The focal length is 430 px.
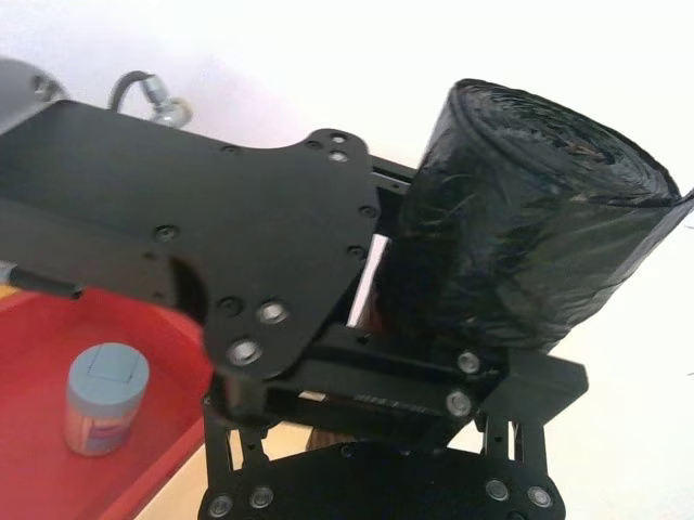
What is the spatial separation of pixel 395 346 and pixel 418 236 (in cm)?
2.6

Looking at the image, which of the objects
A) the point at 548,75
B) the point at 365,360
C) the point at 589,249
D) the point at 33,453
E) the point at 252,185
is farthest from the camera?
the point at 548,75

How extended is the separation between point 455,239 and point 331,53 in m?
0.328

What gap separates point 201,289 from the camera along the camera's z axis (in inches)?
4.02

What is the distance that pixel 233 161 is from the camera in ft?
0.416

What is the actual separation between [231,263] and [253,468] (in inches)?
1.81

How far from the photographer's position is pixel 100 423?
0.923 feet

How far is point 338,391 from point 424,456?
0.025 metres

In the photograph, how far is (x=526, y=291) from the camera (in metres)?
0.081

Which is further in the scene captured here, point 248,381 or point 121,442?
point 121,442

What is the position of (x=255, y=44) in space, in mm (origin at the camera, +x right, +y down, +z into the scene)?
(-81, -186, 366)

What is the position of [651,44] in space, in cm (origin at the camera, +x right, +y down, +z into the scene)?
(22.6, -16.1, 31.6)

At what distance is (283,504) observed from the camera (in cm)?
8.5

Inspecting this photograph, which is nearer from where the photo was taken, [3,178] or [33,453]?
[3,178]

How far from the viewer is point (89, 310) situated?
38.3 centimetres

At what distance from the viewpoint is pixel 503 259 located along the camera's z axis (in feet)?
0.257

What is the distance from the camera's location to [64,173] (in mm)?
110

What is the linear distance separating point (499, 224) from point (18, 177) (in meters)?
0.114

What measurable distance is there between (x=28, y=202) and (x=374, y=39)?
315 mm

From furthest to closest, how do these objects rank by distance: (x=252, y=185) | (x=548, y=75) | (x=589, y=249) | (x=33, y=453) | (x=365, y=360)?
(x=548, y=75), (x=33, y=453), (x=252, y=185), (x=365, y=360), (x=589, y=249)

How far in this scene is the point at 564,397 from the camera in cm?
9.2

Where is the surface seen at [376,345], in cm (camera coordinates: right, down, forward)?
(0.6, 1.9, 9.8)

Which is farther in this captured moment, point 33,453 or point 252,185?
point 33,453
